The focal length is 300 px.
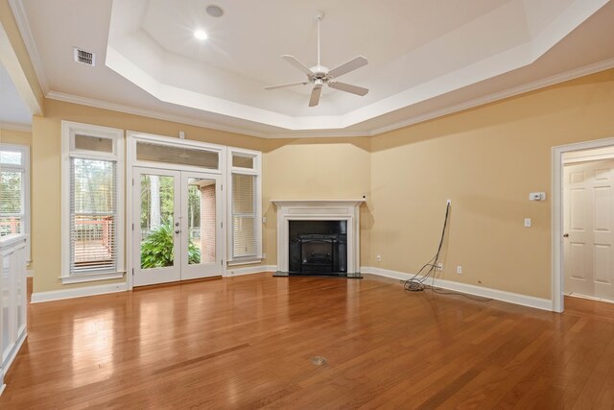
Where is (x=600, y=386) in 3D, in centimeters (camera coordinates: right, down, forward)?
(223, 138, 231)

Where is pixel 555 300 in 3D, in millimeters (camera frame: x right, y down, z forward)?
(3276, 1250, 3990)

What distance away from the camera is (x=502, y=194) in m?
4.52

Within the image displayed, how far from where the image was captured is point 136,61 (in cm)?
430

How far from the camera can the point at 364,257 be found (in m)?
6.55

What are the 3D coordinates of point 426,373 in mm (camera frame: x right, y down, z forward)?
(978, 1383, 2484)

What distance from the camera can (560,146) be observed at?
156 inches

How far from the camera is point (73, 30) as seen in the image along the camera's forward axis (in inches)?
120

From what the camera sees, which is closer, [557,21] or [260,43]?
[557,21]

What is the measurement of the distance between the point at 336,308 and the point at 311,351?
1.32m

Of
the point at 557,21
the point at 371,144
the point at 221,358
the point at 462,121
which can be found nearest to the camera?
the point at 221,358

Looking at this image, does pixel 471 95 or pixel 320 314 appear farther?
pixel 471 95

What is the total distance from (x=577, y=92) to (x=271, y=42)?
13.2ft

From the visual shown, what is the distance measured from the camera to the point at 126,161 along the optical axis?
512 cm

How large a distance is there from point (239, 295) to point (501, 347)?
11.6ft

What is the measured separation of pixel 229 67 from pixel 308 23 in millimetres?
1764

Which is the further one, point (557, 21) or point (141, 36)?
point (141, 36)

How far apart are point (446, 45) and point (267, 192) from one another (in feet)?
13.9

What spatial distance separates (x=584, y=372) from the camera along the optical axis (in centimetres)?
251

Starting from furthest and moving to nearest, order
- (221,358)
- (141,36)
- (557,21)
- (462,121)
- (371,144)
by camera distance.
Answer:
(371,144), (462,121), (141,36), (557,21), (221,358)

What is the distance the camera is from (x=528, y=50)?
3707mm

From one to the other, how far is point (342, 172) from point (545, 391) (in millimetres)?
4947

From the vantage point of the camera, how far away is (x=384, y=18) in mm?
3795
